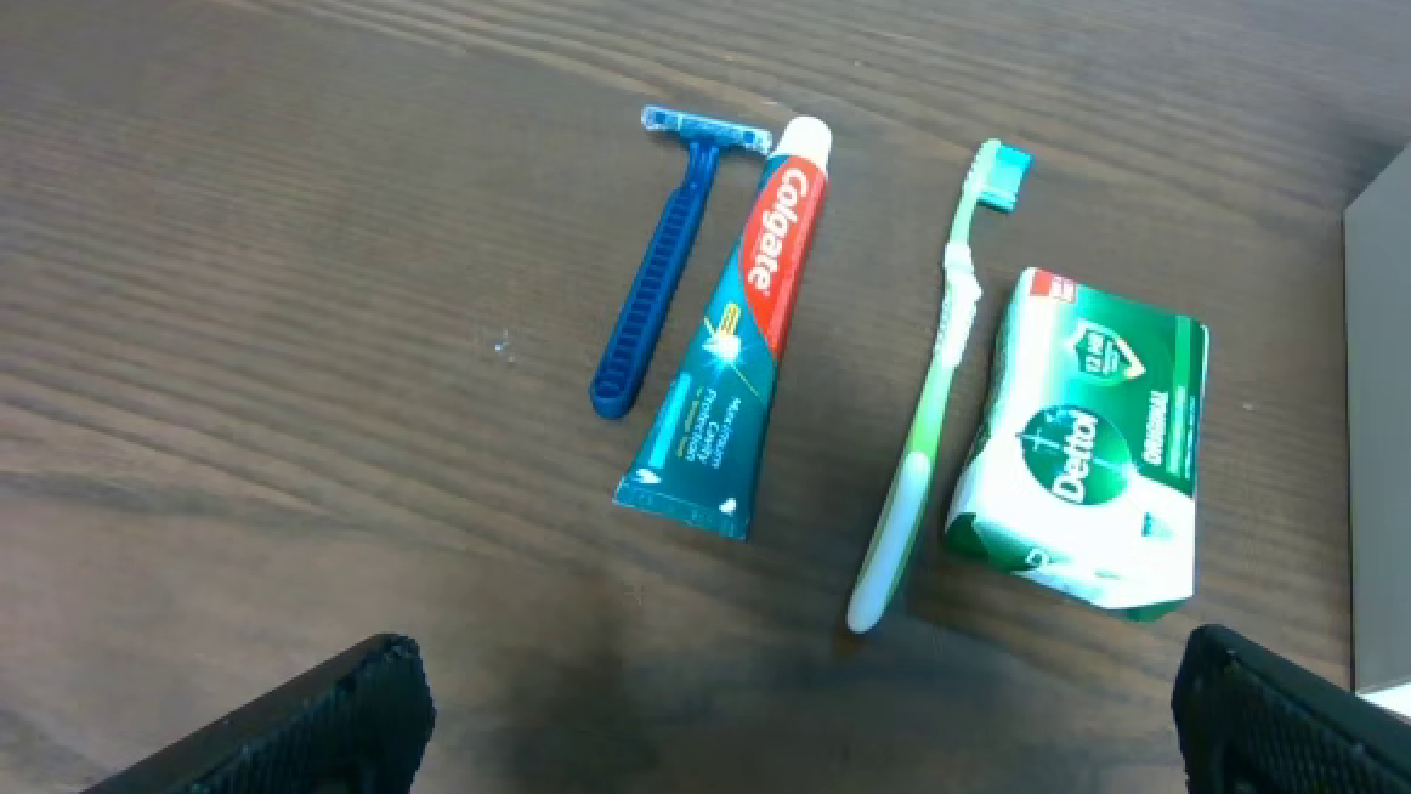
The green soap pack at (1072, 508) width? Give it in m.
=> 0.05
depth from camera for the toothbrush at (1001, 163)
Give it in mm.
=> 278
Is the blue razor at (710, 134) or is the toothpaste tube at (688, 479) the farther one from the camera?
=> blue razor
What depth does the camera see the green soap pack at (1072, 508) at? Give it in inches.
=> 7
